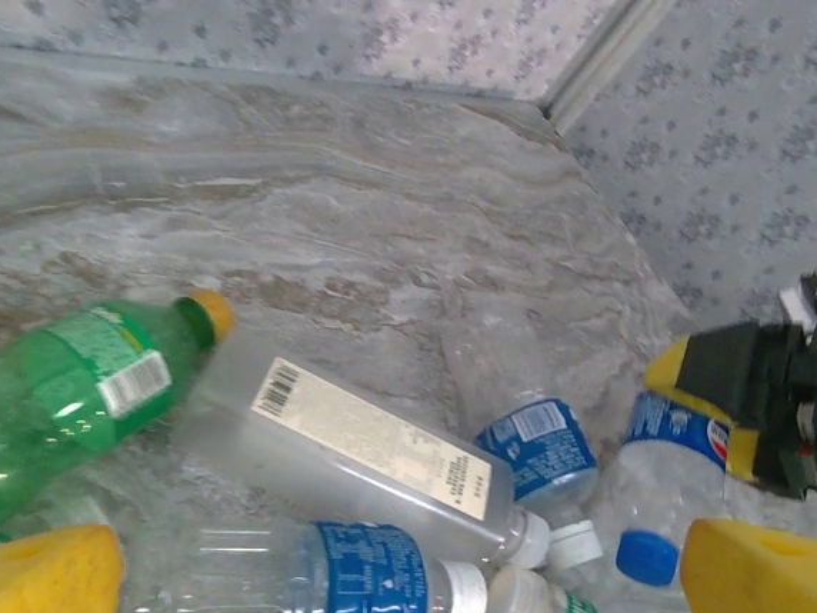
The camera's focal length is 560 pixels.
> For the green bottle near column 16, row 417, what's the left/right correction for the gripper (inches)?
5.6 in left
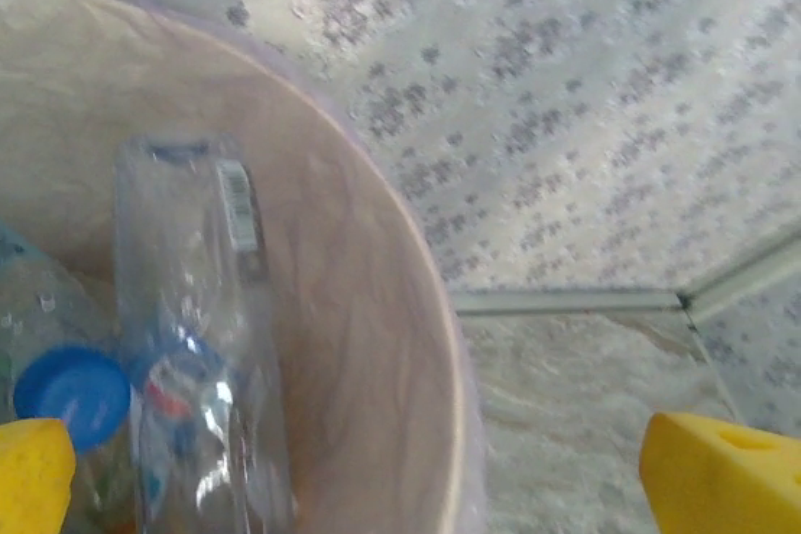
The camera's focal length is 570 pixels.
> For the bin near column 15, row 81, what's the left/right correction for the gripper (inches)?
5.6 in left
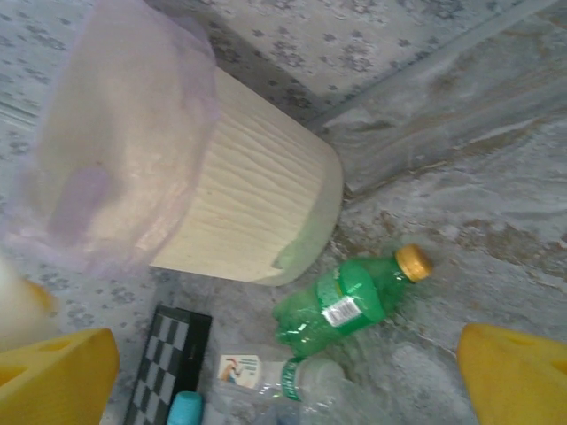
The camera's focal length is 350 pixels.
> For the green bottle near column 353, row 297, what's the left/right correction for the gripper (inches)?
2.2 in right
